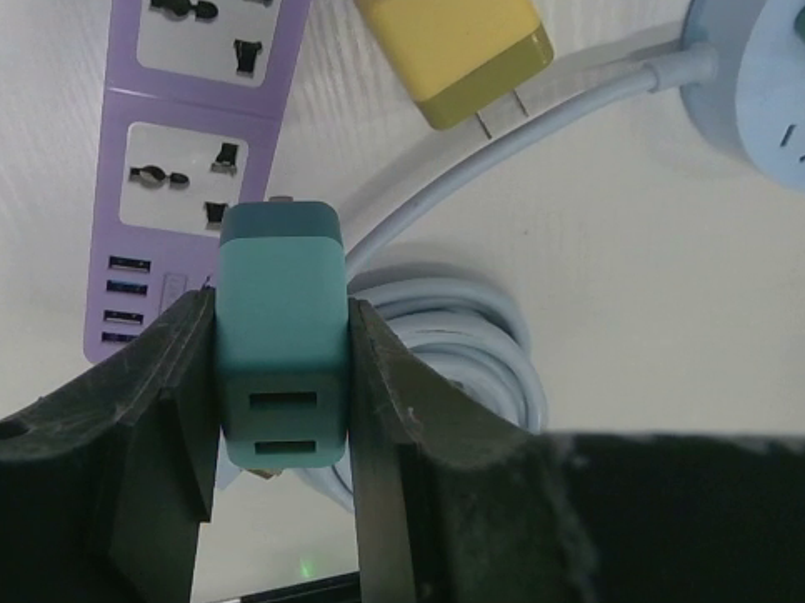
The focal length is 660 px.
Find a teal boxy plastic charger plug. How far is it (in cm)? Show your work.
Location: (284, 287)
Edges: (282, 202), (282, 468)
Span in pixels = 468 − 202 = 266 px
True span ≈ 5.6 cm
Depth = focal length × true span / span in pixels = 660 × 5.6 / 266 = 13.9 cm
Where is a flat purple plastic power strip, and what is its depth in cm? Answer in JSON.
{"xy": [204, 45], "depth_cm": 17.0}
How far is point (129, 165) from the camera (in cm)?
18.6
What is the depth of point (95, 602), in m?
0.071
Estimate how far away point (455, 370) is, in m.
0.233
